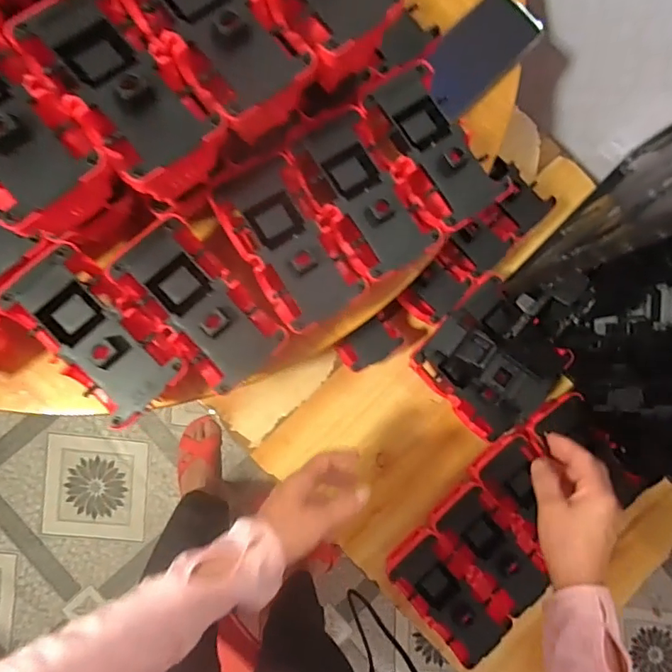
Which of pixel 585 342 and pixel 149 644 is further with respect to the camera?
pixel 585 342

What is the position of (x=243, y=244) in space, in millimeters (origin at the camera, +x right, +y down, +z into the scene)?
(-84, -83, 451)

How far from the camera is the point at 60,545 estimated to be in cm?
118.2

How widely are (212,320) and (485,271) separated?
14.89 inches

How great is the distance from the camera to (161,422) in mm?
1233

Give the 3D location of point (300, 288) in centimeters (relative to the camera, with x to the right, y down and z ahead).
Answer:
(-3.2, -4.2, 44.1)

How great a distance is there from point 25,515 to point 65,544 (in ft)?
0.38

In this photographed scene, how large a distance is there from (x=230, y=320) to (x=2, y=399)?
0.25 meters

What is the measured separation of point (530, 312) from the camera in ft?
1.94

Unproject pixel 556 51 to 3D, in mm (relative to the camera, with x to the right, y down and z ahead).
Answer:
(344, -445, 780)

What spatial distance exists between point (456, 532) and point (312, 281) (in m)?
0.38

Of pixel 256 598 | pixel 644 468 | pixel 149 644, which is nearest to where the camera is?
pixel 149 644

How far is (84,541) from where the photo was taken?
3.898 feet

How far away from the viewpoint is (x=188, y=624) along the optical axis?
343 mm

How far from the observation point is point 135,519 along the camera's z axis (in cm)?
120.5

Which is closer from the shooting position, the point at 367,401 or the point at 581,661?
the point at 581,661

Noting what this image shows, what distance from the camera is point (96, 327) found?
0.41 metres

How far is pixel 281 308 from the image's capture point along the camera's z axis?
46.2 cm

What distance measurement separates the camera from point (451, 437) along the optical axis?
0.71 meters

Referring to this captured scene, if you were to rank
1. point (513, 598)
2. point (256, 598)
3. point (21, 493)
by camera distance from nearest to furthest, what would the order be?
point (256, 598) < point (513, 598) < point (21, 493)

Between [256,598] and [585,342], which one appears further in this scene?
[585,342]

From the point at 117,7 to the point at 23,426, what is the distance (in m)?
1.11

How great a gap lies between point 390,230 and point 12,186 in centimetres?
29.0
